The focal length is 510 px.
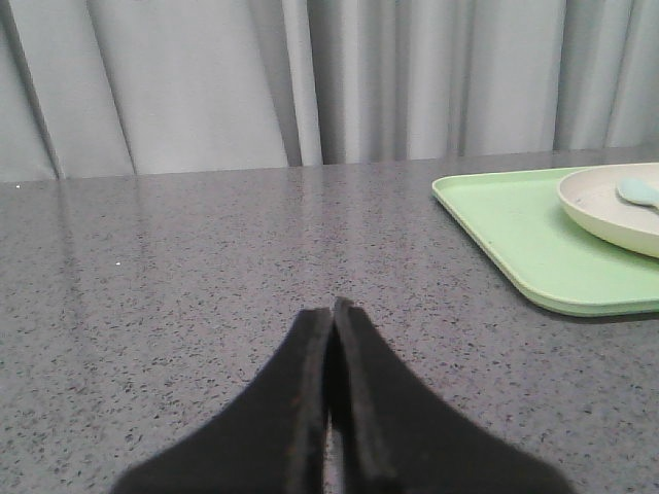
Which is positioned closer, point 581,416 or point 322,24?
point 581,416

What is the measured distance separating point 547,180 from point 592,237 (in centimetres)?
15.3

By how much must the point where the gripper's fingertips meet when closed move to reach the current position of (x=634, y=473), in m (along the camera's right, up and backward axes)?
(0.117, -0.062, -0.079)

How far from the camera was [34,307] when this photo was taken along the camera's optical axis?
33.8 centimetres

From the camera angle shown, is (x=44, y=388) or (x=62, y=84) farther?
(x=62, y=84)

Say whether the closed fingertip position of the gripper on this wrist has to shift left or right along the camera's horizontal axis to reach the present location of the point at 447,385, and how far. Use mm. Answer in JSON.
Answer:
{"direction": "right", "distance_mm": 57}

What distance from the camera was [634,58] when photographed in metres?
0.61

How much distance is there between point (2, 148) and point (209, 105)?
9.85 inches

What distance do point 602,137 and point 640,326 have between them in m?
0.45

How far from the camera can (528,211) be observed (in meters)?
0.45

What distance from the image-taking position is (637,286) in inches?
12.74

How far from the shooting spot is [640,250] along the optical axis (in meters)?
0.34

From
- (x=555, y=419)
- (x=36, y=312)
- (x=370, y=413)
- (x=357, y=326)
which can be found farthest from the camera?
(x=36, y=312)

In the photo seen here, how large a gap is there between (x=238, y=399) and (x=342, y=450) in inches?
1.32

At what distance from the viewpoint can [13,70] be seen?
1.891ft

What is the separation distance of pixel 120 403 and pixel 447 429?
0.728 ft

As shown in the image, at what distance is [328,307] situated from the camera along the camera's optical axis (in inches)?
12.63

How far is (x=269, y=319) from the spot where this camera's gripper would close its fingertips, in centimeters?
19.8

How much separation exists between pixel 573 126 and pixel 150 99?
528 millimetres

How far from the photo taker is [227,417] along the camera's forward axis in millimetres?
69

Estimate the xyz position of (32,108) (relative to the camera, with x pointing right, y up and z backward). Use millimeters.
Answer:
(-352, 139, -605)

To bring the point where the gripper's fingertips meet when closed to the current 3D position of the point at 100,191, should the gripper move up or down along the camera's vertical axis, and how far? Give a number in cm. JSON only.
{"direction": "up", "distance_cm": 7.2}

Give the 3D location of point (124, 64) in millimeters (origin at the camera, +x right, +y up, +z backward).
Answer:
(-236, 185, -585)

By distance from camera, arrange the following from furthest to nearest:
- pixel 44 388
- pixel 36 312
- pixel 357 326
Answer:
pixel 36 312 > pixel 44 388 > pixel 357 326

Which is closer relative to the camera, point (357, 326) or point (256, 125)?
point (357, 326)

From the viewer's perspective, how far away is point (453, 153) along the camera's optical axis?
2.202 ft

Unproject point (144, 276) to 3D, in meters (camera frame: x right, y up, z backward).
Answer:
(-0.136, -0.037, -0.374)
